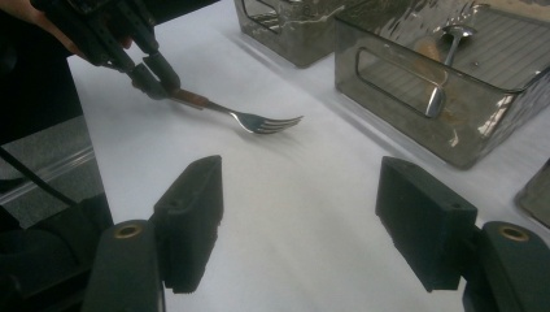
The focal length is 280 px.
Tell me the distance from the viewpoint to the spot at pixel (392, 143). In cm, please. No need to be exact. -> That's 24 cm.
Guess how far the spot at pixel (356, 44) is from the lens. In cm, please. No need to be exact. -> Depth: 24 cm.
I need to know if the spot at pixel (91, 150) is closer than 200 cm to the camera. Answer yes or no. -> Yes
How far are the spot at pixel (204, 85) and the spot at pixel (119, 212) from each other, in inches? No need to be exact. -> Just about 7 in.
